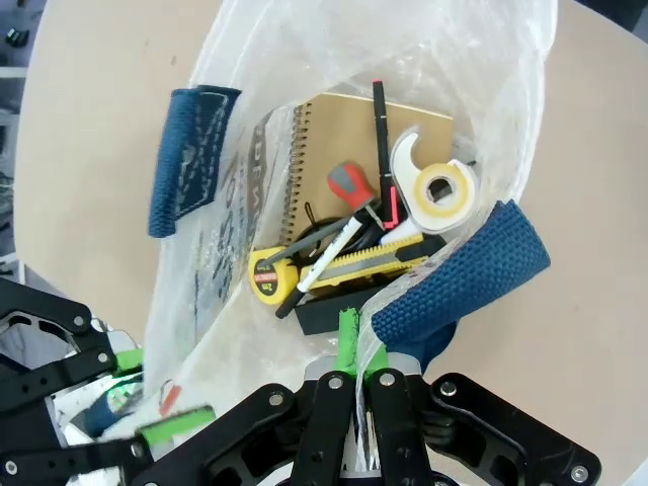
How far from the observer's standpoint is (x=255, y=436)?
90 millimetres

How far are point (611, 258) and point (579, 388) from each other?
6.39 inches

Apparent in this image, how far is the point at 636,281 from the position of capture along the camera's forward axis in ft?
1.012

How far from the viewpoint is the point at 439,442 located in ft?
0.327

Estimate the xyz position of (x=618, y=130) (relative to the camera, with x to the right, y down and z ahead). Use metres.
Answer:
(0.320, -0.132, 0.284)

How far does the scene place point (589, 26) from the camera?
26.3 cm

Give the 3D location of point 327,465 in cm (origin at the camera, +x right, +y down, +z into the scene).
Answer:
(0.2, 4.8, 7.4)

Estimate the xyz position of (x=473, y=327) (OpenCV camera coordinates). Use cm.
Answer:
(17.4, 8.3, 38.3)

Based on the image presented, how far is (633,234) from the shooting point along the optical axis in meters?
0.302

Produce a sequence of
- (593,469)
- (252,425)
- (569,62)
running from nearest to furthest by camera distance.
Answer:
(593,469) → (252,425) → (569,62)

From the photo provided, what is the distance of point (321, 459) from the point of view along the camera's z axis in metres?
0.079

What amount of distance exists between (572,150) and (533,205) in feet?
0.248

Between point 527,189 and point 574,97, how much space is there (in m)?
0.117

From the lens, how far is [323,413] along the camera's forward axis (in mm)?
94

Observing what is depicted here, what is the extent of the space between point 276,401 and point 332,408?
1.6 centimetres

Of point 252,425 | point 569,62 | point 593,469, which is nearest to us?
point 593,469

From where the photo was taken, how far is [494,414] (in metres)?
0.086

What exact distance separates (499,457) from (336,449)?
44 millimetres

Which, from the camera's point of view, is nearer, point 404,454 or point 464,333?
point 404,454

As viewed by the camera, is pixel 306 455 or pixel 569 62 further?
pixel 569 62

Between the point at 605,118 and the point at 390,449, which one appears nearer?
the point at 390,449

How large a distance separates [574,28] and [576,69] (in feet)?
0.161

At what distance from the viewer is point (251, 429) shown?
0.293ft
